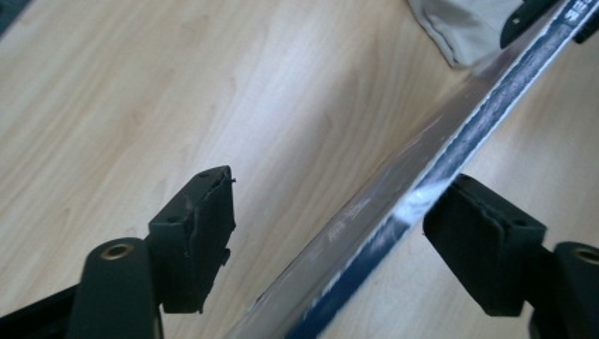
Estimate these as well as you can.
Please tell me the depth of point x=561, y=106 as seen from the camera.
The depth is 280 mm.

Please tell me the depth of point x=500, y=17 as seen from the camera.
The depth is 300 mm.

Please tell me the depth of point x=17, y=132 as seen from the camera.
The depth is 298 mm.

Please tell me the depth of point x=240, y=21 as seen from the camera.
The depth is 312 mm.

Please tell me the depth of point x=288, y=79 as seen from the camera.
The depth is 297 mm.

Please tell me the depth of point x=33, y=19 as seen from the camera.
The depth is 323 mm.

For this image, determine the depth of point x=294, y=153.
That's 282 mm.

